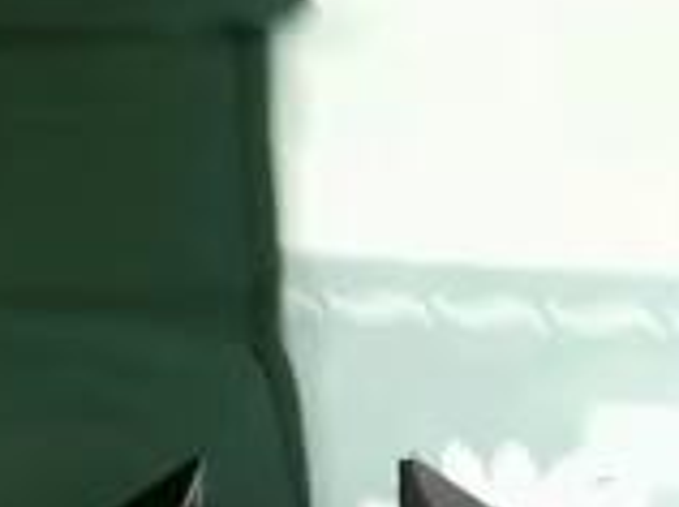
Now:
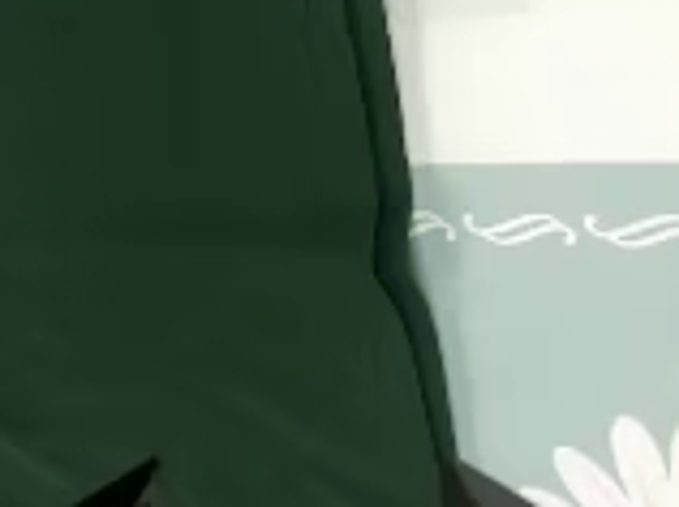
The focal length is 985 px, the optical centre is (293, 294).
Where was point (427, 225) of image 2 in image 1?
[294, 298]
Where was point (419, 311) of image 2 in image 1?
[284, 367]
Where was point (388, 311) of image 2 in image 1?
[256, 368]
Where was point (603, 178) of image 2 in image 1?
[449, 266]
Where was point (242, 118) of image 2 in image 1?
[118, 204]
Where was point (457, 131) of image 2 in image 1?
[326, 224]
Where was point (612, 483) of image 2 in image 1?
hidden
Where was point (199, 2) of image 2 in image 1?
[76, 101]
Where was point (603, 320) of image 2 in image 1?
[443, 372]
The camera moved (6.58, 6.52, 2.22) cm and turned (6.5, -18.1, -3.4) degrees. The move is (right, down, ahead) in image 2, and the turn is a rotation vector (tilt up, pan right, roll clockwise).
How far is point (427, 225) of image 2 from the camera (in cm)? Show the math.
Same point in image 1: (294, 298)
Lens distortion: small
Corrected for the turn = (294, 298) rotated by (-6.5, 18.1, 3.4) degrees = (614, 424)
Disparity in y = 424 - 225 = 199 px
Pixels from centre = 424 - 294 = 130 px
Depth = (focal length · move down - pixels from centre · move ahead) / disparity = (985 · 6.52 - 130 · 2.22) / 199 = (6422.2 - 288.6) / 199 = 6133.6 / 199 = 30.8 cm
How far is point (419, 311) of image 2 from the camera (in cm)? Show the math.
Same point in image 1: (284, 367)
Lens distortion: small
Corrected for the turn = (284, 367) rotated by (-6.5, 18.1, 3.4) degrees = (599, 497)
Disparity in y = 497 - 311 = 186 px
Pixels from centre = 497 - 294 = 203 px
Depth = (focal length · move down - pixels from centre · move ahead) / disparity = (985 · 6.52 - 203 · 2.22) / 186 = (6422.2 - 450.66) / 186 = 5971.54 / 186 = 32.1 cm
